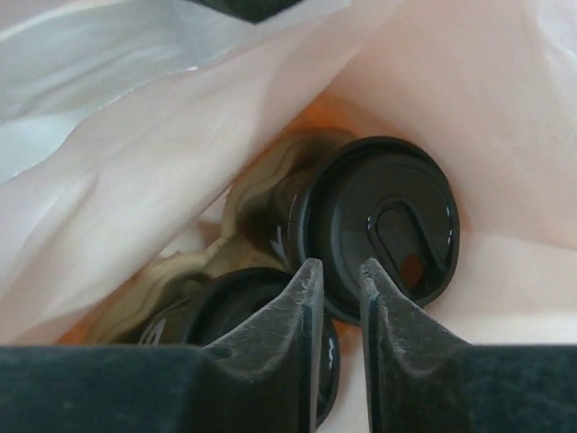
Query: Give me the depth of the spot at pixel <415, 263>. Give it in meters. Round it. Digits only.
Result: 0.20
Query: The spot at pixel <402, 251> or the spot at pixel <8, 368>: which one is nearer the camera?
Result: spot at pixel <8, 368>
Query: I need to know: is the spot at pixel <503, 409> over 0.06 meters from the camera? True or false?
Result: false
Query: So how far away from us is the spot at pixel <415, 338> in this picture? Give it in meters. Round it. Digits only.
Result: 0.08
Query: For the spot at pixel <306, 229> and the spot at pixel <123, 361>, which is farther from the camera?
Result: spot at pixel <306, 229>
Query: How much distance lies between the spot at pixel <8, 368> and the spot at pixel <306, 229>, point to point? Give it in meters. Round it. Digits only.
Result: 0.16
